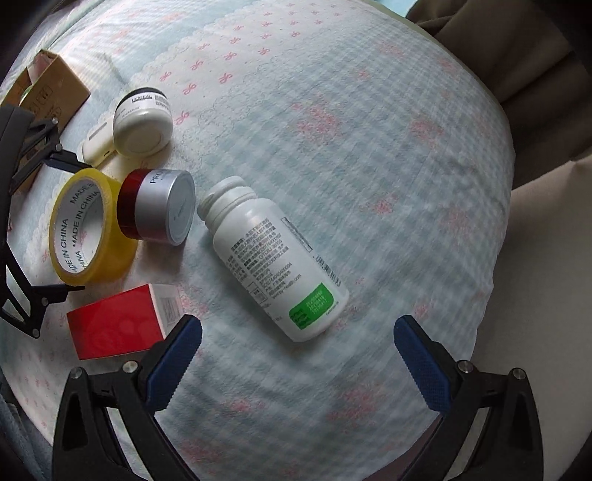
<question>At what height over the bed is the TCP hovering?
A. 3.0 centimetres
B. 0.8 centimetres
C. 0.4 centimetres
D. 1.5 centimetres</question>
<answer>A.</answer>
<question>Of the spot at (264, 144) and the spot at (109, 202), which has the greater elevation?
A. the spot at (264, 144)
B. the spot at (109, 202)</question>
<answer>B.</answer>
